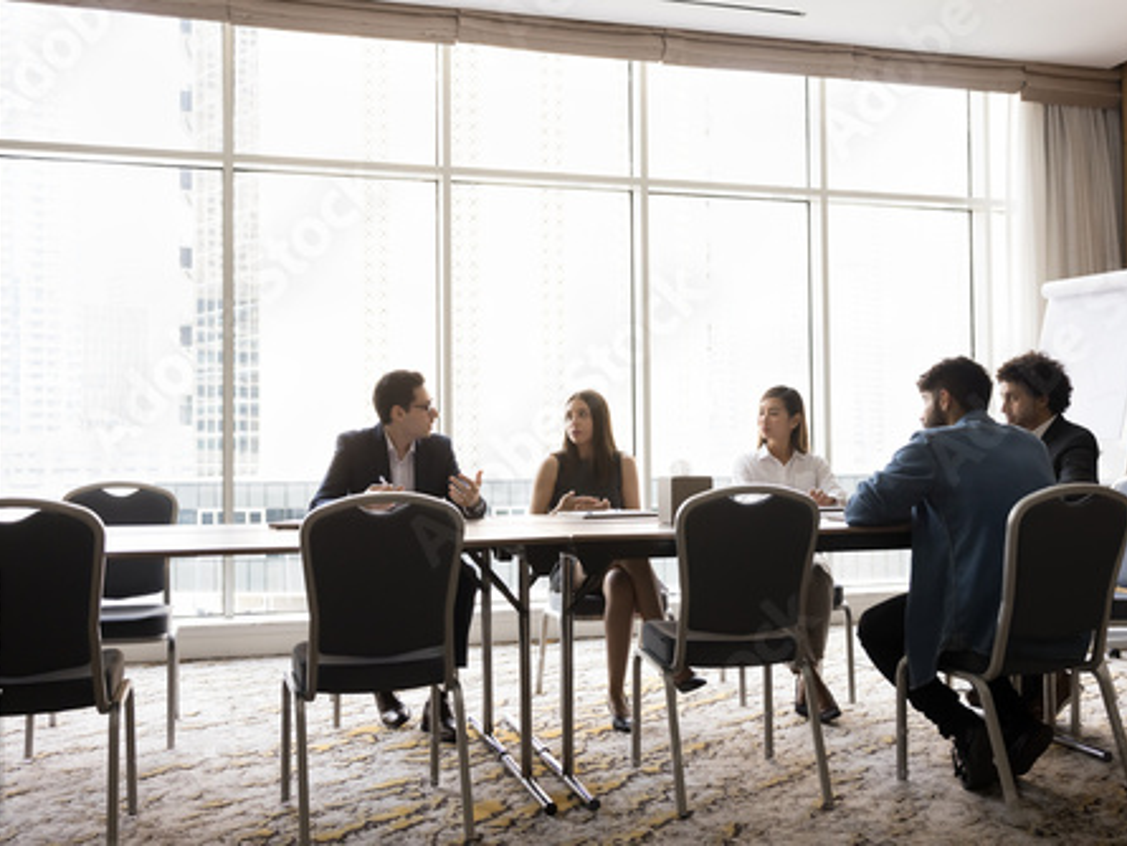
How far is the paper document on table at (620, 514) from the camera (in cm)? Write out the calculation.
Edges: (583, 516), (658, 513)
Real size ≈ 25.9 cm
Apparent size = sqrt((658 - 583)^2 + (516 - 513)^2) = 75 px
Focal length ≈ 1150 px
Distance = focal length * real size / apparent size = 1150 * 25.9 / 75 = 397.1 cm
